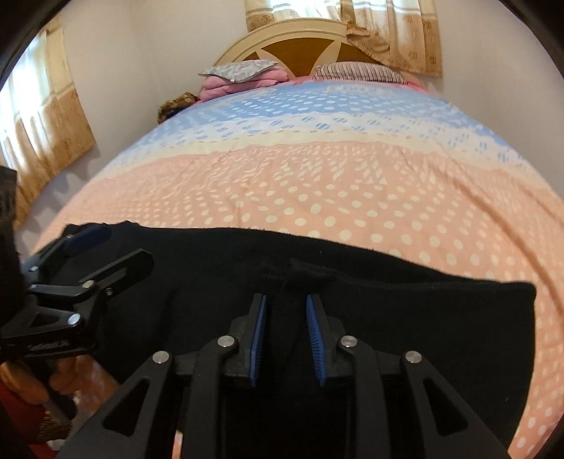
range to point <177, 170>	36 centimeters
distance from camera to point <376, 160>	25 centimeters
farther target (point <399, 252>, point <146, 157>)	point <146, 157>
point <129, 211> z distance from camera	29 centimeters
